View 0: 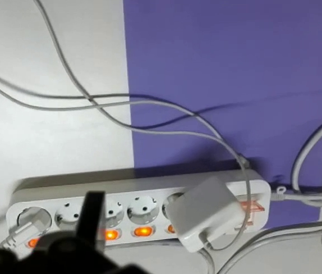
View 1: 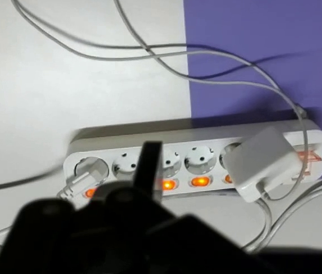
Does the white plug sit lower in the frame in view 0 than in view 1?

Yes

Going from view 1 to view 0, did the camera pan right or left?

Right

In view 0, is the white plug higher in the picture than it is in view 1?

No

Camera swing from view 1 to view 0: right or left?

Right

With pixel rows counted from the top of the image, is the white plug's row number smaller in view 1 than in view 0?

Yes

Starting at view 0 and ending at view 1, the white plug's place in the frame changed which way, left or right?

Right

